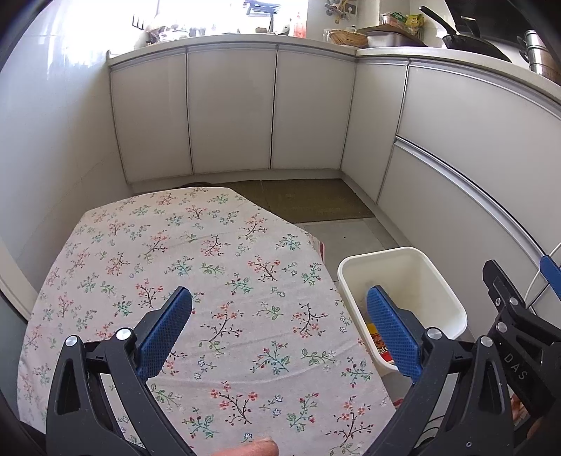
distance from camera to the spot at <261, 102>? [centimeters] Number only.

86.4

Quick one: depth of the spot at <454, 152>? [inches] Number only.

17.5

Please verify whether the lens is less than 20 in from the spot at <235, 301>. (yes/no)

Yes.

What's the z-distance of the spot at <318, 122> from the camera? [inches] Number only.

38.5

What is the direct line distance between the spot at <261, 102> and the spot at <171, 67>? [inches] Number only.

18.1

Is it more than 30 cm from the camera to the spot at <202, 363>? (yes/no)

No.

